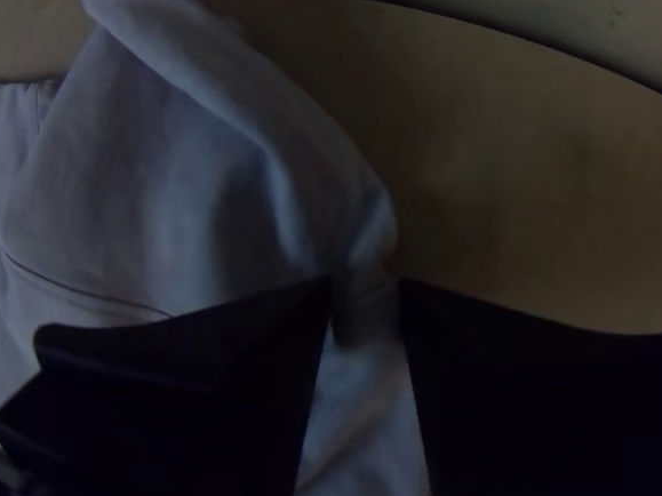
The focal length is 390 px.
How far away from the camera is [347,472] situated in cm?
11.7

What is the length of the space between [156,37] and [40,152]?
0.054m

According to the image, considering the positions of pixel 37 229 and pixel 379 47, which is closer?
pixel 37 229

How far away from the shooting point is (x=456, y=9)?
13.5 cm

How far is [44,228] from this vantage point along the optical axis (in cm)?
9.8

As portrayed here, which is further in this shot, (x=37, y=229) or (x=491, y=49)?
(x=491, y=49)

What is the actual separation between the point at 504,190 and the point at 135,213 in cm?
11.4

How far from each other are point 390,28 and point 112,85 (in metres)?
0.097

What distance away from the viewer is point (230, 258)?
102 mm

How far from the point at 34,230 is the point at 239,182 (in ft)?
0.232

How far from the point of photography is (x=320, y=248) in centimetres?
10.2

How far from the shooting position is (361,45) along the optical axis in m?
0.125

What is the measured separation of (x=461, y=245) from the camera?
118mm

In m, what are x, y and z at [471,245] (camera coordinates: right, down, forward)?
(0.044, 0.000, 0.117)

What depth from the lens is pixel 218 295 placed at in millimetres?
102

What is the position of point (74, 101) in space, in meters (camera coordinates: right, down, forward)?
(-0.081, -0.041, 0.097)

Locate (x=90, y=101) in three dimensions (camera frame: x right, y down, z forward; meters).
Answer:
(-0.075, -0.041, 0.098)

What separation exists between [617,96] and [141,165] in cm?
17.0

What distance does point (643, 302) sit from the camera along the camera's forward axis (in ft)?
0.358

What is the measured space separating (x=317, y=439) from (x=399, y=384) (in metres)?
0.033
